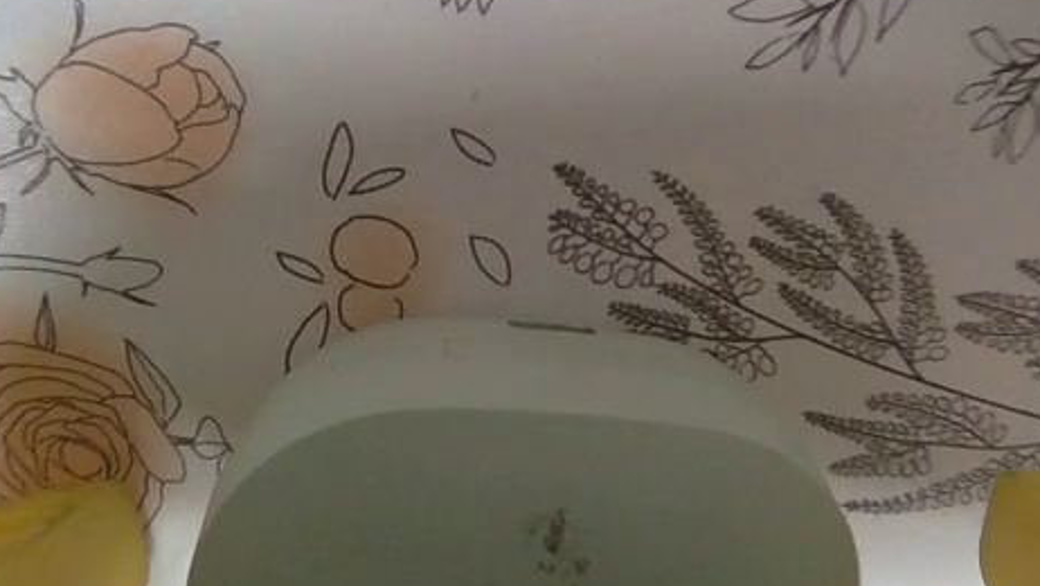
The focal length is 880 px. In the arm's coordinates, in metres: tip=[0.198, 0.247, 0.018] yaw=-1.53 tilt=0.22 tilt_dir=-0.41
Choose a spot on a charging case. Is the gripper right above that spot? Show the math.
Charging case: at (525, 544)
Where the gripper would land: (564, 517)
Gap right in the image ≈ -0.006 m
Gap up in the image ≈ 0.009 m (measured in the arm's xy plane; from this camera angle, the point appears below the landing spot)
Image right, in the arm's axes = (cos(yaw), sin(yaw)) = (cos(-1.53), sin(-1.53)) = (0.041, -0.999)
Image up, in the arm's axes = (-sin(yaw), cos(yaw)) = (0.999, 0.041)
Move = gap right × image right + gap up × image up = -0.006 × (0.041, -0.999) + 0.009 × (0.999, 0.041) = (0.009, 0.006) m
New position = tip + move = (0.198, 0.247) + (0.009, 0.006) = (0.207, 0.253) m
Distance to move = √(0.009² + 0.006²) = 0.011 m
Lined up (within 0.02 m)? 0.011 < 0.02, so yes
